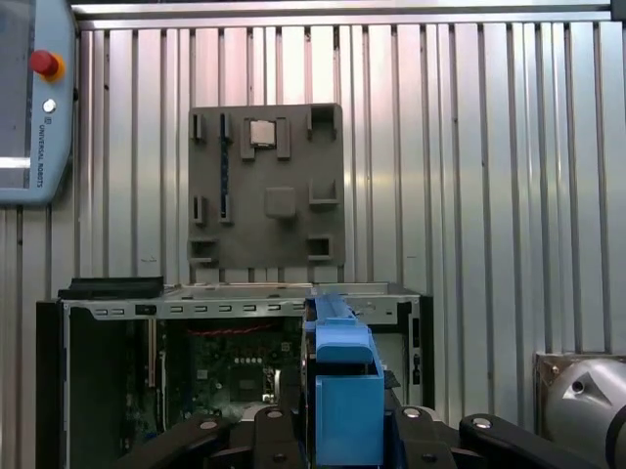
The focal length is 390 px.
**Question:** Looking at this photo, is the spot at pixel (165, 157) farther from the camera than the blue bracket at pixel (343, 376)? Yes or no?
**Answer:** yes

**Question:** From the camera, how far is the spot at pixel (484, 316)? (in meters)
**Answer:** ~0.522 m

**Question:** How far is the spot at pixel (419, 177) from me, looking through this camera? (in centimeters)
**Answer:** ~52.8 cm

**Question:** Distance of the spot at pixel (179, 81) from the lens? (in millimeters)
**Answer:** ~534 mm

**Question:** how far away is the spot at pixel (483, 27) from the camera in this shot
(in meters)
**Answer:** ~0.535 m

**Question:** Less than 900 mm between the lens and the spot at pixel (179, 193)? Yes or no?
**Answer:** yes

